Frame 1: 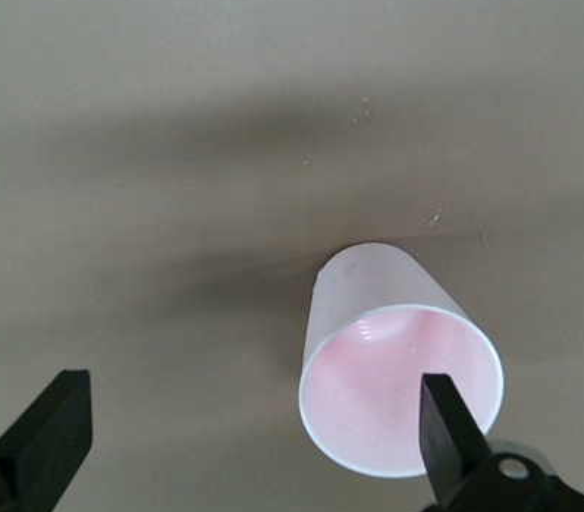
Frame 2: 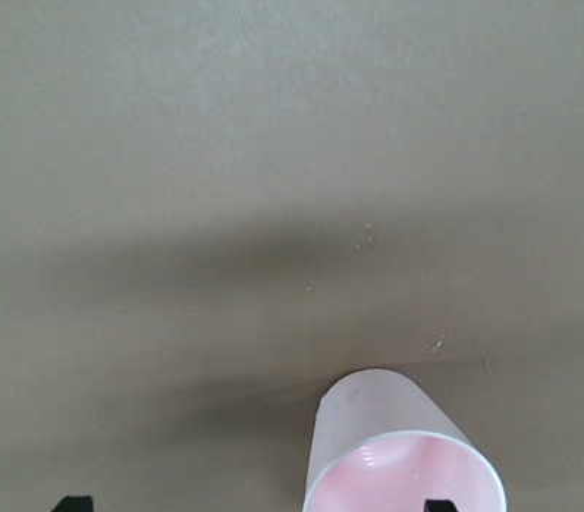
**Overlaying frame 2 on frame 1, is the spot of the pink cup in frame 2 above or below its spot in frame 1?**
Below

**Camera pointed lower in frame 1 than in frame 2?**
Yes

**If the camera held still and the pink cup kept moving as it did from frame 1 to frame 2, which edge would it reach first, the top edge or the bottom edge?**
The bottom edge

